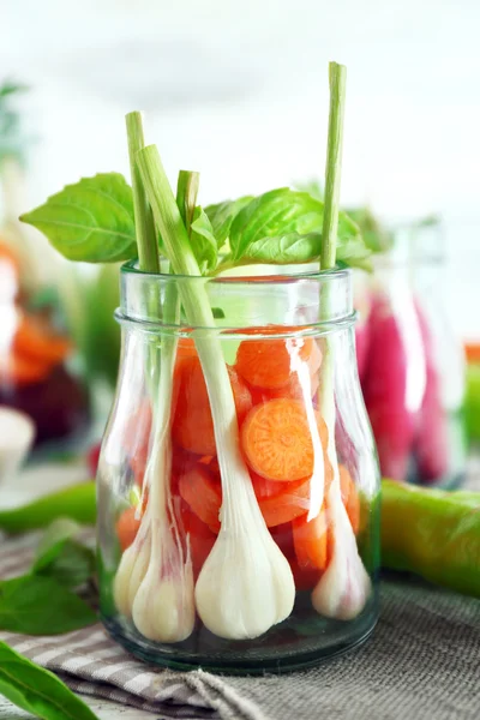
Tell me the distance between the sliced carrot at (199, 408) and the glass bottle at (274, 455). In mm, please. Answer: 26 millimeters
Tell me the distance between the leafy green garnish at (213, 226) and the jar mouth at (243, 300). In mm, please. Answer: 30 millimeters
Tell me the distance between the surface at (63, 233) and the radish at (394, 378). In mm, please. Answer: 186 millimeters
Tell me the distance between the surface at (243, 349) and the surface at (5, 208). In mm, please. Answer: 339 millimeters
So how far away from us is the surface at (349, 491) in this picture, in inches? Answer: 17.4 inches
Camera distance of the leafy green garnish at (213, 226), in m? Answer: 0.434 meters
